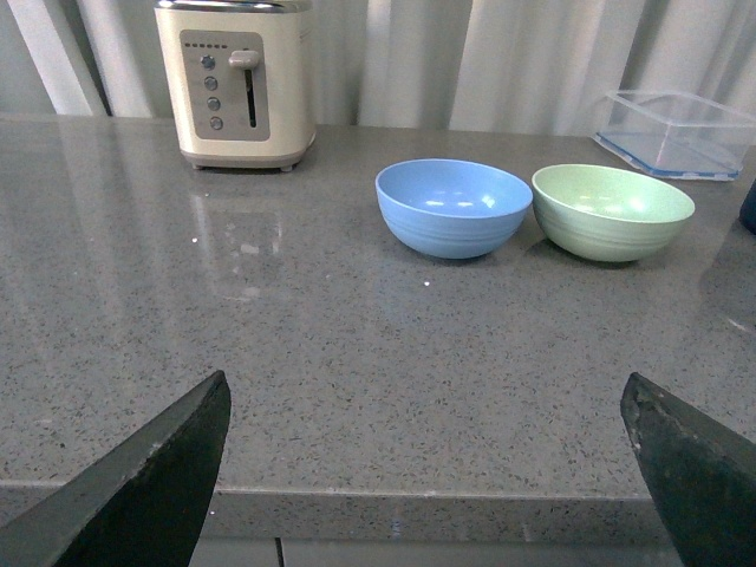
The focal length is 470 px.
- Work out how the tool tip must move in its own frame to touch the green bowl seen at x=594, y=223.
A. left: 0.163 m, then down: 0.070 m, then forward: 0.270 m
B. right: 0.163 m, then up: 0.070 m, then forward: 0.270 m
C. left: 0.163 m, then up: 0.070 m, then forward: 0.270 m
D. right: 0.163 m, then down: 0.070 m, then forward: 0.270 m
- D. right: 0.163 m, then down: 0.070 m, then forward: 0.270 m
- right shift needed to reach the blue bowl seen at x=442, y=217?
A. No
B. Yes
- B. Yes
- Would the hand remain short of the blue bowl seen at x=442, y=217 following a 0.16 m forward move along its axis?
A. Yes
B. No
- A. Yes
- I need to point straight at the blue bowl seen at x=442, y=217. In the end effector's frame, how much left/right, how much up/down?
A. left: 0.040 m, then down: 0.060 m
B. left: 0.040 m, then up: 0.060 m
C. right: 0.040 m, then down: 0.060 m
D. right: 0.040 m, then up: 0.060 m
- C. right: 0.040 m, then down: 0.060 m
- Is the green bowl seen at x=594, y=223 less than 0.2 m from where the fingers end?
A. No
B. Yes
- A. No
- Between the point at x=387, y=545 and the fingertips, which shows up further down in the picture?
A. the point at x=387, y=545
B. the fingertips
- A. the point at x=387, y=545
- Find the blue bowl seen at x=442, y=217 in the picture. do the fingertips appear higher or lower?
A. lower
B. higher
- A. lower
